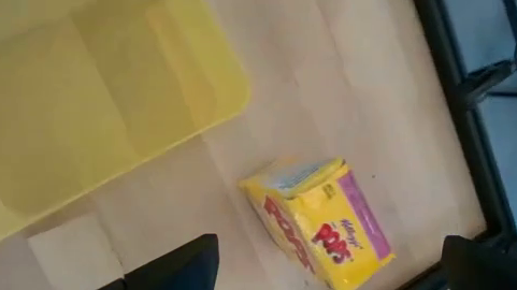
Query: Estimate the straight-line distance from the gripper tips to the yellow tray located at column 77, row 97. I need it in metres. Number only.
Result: 0.237
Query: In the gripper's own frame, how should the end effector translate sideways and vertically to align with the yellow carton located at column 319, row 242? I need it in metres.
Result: left by 0.001 and down by 0.035
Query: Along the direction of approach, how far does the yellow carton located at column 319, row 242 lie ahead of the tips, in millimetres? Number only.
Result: 69
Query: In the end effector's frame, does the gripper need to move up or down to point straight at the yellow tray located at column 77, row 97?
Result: up
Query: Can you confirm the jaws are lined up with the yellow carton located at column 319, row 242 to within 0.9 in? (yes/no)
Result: no
